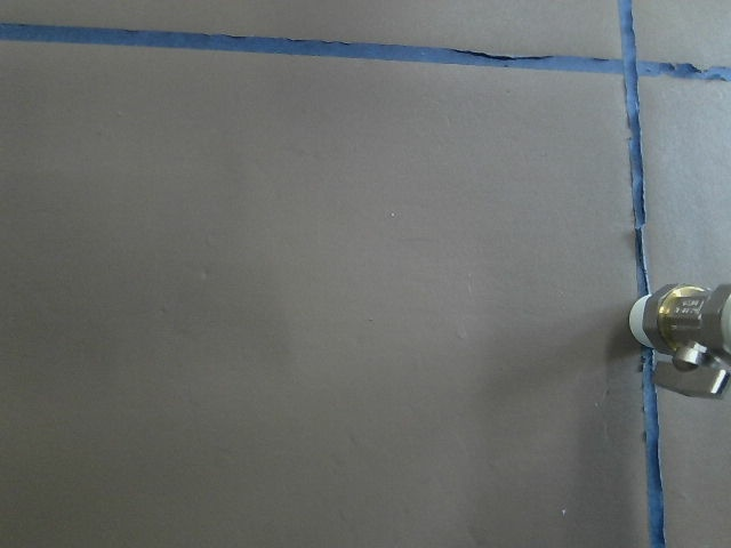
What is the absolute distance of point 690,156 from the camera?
13.33 inches

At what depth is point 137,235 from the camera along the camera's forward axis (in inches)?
11.45

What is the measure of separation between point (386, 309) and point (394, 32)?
0.169 m

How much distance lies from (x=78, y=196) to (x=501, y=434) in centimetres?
27.0

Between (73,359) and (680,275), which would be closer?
(73,359)

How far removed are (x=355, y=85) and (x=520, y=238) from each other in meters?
0.134

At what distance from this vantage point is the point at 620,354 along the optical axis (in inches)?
12.50

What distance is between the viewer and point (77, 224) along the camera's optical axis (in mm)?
288

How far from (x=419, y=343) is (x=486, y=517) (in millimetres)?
104

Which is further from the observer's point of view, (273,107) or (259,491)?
(273,107)

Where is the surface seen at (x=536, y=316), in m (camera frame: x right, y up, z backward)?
(0.100, -0.023, -0.314)

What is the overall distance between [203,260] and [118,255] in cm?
4.5

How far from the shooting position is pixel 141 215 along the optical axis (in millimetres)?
292

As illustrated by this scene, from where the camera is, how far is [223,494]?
0.281 m

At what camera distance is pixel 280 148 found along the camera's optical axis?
30.6 centimetres

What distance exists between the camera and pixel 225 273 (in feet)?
0.966

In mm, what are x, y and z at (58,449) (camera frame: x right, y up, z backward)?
(-159, -89, -274)

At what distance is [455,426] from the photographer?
0.301 meters

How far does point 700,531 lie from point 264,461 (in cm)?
25.8

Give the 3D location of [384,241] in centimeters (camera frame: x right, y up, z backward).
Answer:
(1.1, 2.1, -30.8)

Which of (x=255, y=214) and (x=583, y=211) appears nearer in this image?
(x=255, y=214)
